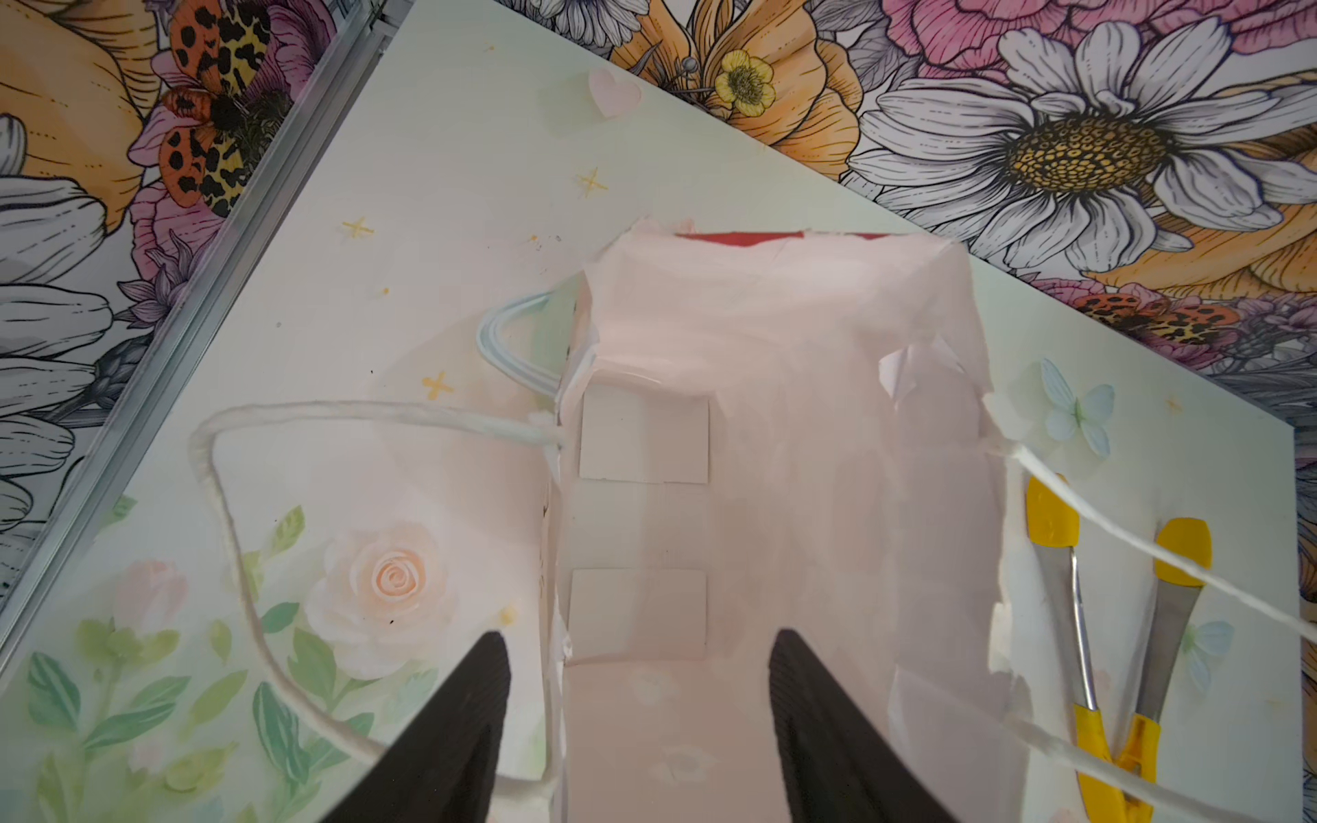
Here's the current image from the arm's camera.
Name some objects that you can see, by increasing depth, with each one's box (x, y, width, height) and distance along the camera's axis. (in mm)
yellow spatula: [1026, 478, 101, 345], 445 mm
yellow spatula: [1117, 518, 95, 305], 479 mm

